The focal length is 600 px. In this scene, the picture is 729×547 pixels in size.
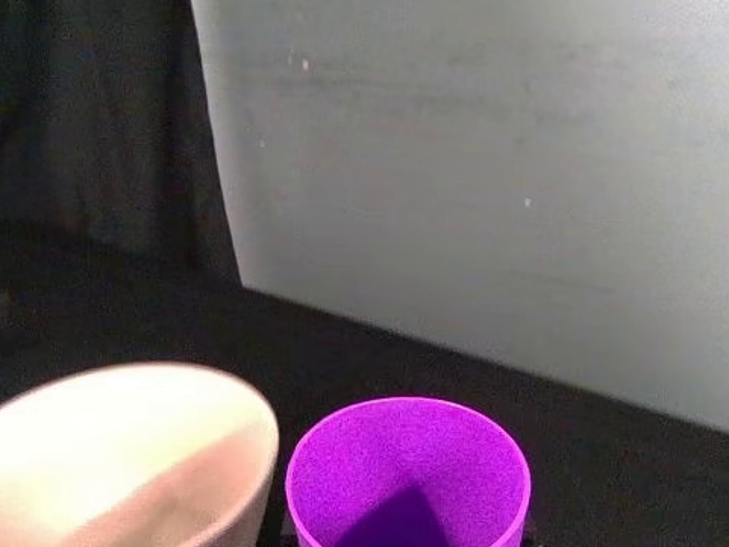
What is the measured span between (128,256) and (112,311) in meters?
0.127

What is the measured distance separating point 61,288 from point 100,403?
13.14 inches

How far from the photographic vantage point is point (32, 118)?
79.6 cm

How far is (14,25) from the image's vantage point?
0.752m

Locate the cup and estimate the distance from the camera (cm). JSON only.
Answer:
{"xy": [406, 521], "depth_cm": 16.0}

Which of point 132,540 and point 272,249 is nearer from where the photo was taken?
point 132,540

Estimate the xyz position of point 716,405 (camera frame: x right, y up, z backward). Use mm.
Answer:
(394, -148, -659)

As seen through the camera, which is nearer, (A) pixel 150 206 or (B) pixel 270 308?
(B) pixel 270 308

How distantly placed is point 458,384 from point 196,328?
22.3cm

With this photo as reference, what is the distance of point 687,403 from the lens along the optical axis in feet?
2.214

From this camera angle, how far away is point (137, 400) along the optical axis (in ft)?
0.949

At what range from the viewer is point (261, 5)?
0.817 m

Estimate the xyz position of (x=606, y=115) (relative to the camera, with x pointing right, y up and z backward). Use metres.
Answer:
(0.252, 0.164, -0.624)

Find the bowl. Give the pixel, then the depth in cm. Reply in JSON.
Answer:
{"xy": [94, 491], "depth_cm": 28.4}

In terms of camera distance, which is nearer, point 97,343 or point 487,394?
point 487,394

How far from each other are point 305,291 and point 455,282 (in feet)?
0.869

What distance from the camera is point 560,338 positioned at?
0.732m

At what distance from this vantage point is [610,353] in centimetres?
70.4

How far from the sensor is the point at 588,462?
13.55 inches
